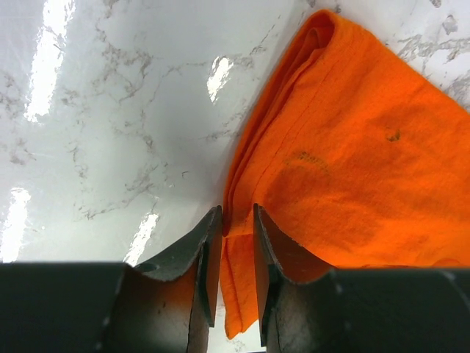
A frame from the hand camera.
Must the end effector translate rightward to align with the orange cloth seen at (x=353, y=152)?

Yes

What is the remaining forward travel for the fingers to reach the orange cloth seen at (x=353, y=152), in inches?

1.1

